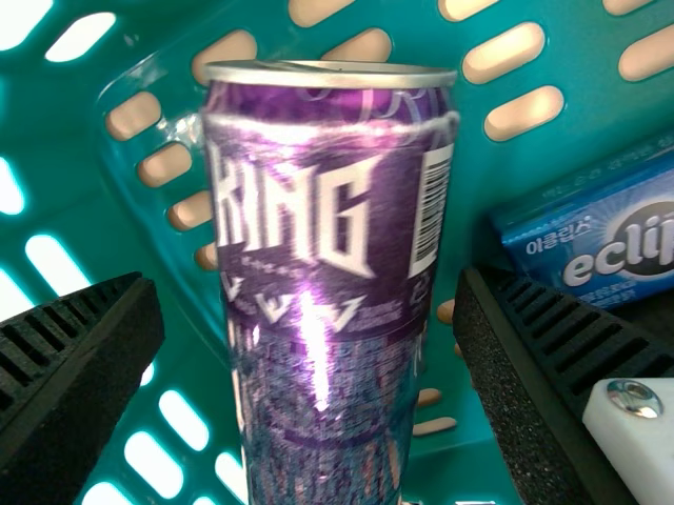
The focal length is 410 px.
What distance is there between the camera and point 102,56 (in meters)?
0.11

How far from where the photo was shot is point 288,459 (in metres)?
0.10

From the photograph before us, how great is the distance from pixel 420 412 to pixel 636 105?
13.0 centimetres

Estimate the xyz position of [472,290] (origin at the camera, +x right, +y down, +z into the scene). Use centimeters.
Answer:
(3.5, 1.2, 10.6)

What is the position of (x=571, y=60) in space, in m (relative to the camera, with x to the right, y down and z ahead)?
(0.062, -0.049, 0.108)

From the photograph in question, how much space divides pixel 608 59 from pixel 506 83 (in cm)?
2.6

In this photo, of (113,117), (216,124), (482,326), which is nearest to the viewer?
(216,124)

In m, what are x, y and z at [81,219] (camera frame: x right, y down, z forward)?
(-0.078, -0.008, 0.124)

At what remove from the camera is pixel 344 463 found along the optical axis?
101 millimetres

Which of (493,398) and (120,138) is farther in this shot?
(120,138)

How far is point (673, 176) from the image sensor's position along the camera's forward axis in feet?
0.32

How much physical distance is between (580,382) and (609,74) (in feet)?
0.27

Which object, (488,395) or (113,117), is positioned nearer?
(488,395)

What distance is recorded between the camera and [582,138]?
0.376 feet

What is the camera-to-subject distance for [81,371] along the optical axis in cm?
7.8

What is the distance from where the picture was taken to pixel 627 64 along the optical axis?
0.349 feet

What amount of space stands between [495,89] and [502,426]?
0.282 ft

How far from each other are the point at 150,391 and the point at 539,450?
0.366 feet

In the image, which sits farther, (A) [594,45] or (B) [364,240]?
(A) [594,45]

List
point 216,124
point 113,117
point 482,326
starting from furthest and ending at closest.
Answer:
point 113,117
point 482,326
point 216,124

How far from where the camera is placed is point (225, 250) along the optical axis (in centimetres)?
8.9

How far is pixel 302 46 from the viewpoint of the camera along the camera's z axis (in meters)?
0.11
